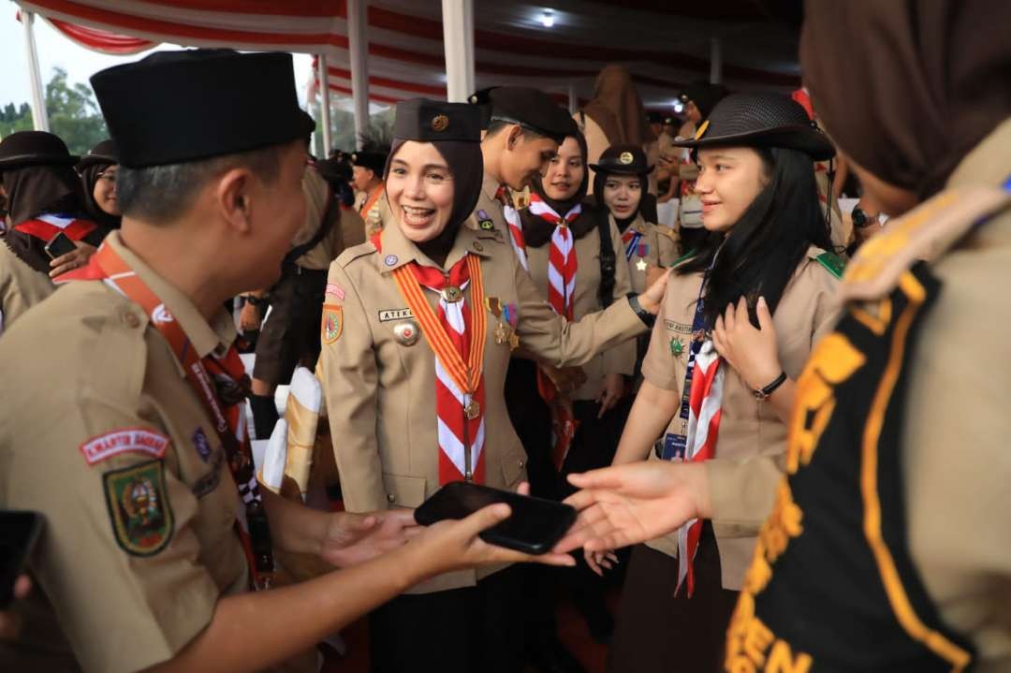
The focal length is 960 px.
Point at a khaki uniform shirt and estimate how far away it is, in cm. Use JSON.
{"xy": [406, 372], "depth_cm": 171.8}
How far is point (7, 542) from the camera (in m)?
0.908
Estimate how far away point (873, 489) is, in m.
0.746
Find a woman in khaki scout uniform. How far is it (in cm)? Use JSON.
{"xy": [442, 377], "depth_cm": 171.5}
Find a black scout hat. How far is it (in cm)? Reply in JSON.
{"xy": [198, 104], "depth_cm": 109.6}
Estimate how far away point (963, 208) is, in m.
0.743
